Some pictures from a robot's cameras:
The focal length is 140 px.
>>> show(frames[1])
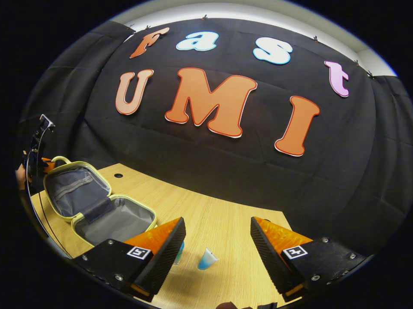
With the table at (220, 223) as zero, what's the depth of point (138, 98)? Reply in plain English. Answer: Close to 4.2 inches.
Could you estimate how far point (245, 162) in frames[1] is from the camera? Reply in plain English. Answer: Looks like 23.7 inches.
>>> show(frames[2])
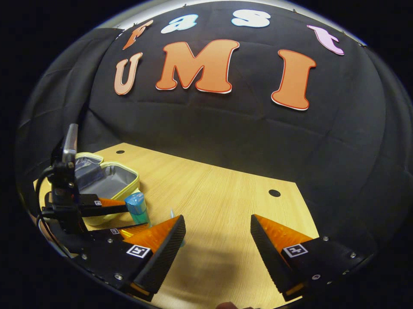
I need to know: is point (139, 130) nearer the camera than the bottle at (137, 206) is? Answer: no
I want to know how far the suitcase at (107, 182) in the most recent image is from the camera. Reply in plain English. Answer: 16.8 inches.
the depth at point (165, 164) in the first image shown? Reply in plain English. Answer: 28.0 inches from the camera.
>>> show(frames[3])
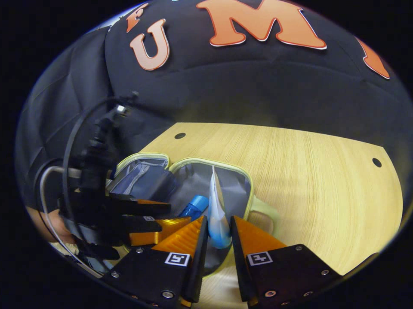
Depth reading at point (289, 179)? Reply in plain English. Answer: Around 12.3 inches.
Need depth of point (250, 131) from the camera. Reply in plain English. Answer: Close to 21.1 inches.
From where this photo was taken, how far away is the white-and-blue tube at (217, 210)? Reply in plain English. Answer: Estimated at 4.5 inches.
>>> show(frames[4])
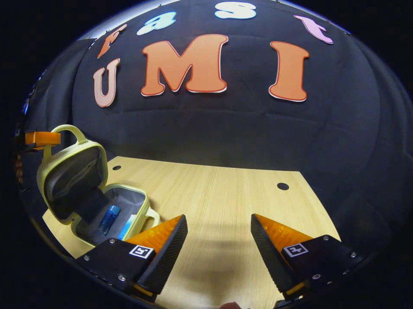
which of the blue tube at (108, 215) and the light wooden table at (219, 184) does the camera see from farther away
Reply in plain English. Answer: Farther: the light wooden table
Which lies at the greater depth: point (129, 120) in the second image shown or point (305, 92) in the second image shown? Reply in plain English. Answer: I think point (129, 120) in the second image shown.
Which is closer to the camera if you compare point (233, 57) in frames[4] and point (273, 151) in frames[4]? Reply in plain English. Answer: Point (233, 57) in frames[4] is closer to the camera.
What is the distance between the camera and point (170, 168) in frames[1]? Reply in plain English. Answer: The depth is 28.0 inches.
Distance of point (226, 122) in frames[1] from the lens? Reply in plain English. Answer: Point (226, 122) in frames[1] sits about 22.1 inches away.
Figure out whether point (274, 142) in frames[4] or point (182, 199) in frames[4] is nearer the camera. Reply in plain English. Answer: Closer: point (182, 199) in frames[4]
